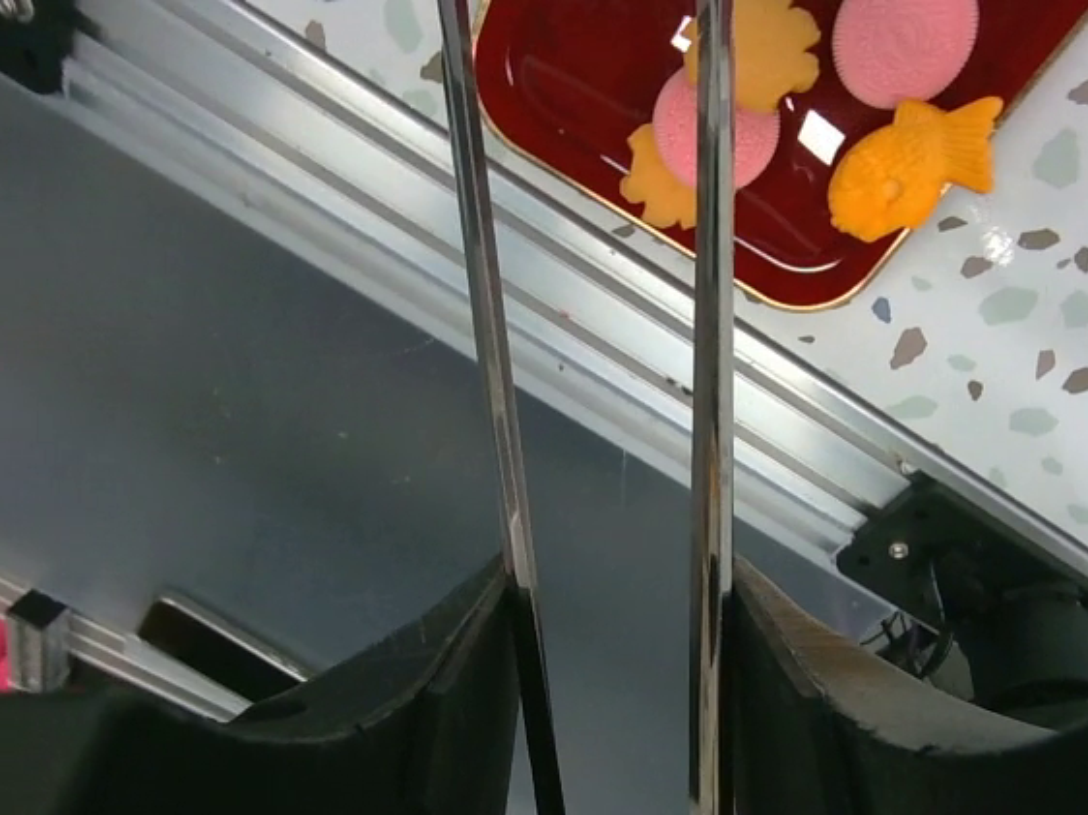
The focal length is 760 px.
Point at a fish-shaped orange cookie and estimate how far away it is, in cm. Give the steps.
Pixel: (912, 163)
Edge pixels: (895, 116), (936, 203)
Apparent size = √((936 - 895)² + (203 - 116)²) = 96 px
Real size ≈ 3.2 cm
Distance = focal length × real size / apparent size = 760 × 3.2 / 96 = 25.3 cm
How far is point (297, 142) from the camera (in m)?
0.319
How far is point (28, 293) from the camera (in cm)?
40.1
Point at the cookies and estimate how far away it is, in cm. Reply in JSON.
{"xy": [754, 140], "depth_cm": 26.1}
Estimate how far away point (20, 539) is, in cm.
54.8
